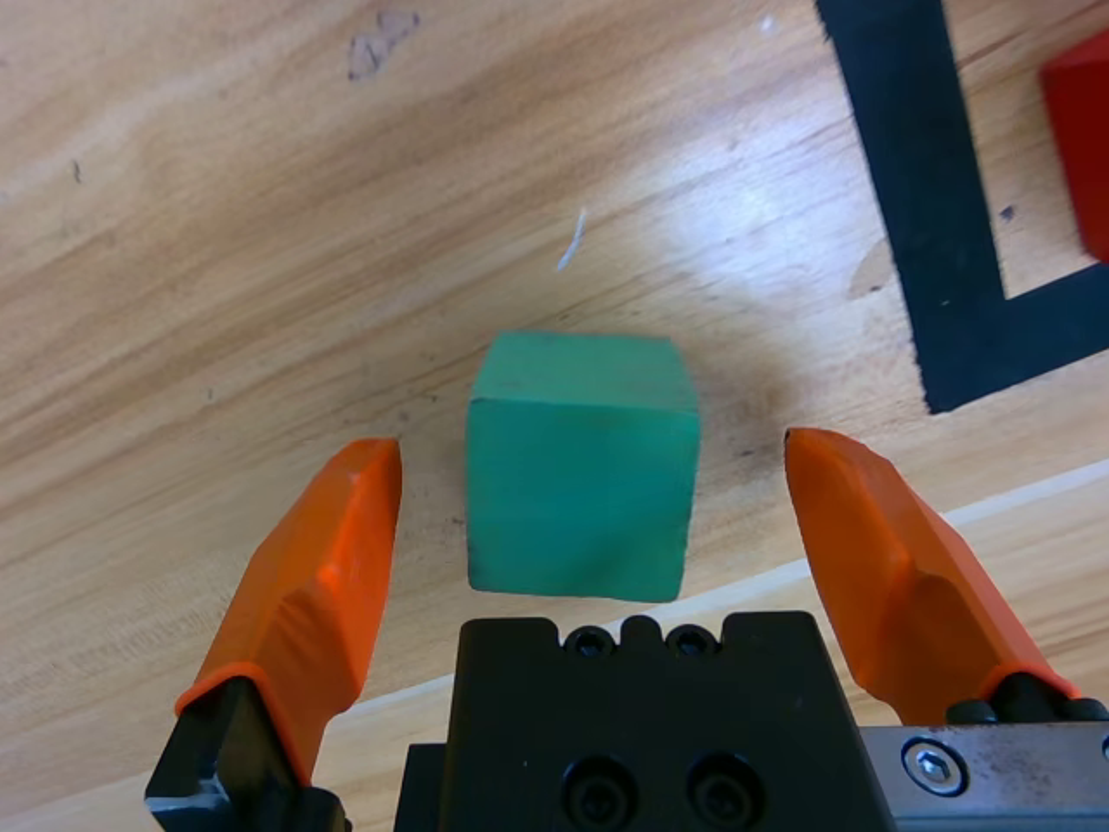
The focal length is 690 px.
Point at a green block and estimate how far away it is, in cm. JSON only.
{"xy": [579, 463], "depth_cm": 11.9}
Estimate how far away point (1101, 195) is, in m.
0.13
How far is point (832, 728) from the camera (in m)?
0.07
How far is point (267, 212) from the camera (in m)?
0.14
